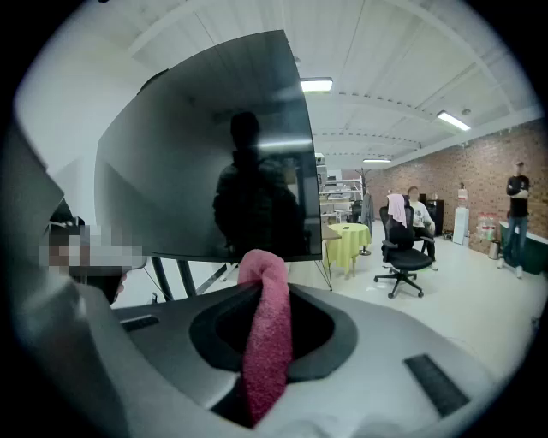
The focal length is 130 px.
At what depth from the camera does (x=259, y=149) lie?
25.2 cm

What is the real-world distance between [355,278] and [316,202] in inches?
76.60

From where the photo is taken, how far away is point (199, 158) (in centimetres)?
27.2

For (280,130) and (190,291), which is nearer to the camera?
(280,130)

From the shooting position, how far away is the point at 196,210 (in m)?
0.283

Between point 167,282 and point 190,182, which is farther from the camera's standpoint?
point 167,282

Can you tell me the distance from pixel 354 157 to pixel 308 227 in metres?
4.578

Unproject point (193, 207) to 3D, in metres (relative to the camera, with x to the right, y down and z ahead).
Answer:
(-0.203, -0.027, 0.284)

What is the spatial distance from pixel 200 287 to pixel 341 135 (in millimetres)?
4103

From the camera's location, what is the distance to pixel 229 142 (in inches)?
10.20

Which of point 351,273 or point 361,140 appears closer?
point 351,273

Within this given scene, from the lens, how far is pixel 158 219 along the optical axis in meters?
0.304

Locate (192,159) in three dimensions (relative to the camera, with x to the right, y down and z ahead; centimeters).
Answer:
(-21.1, -14.8, 27.4)

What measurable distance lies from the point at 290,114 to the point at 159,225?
1.497 ft

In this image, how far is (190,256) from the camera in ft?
0.975

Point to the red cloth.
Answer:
(268, 355)

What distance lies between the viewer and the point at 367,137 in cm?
251.8

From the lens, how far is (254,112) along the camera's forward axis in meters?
0.245
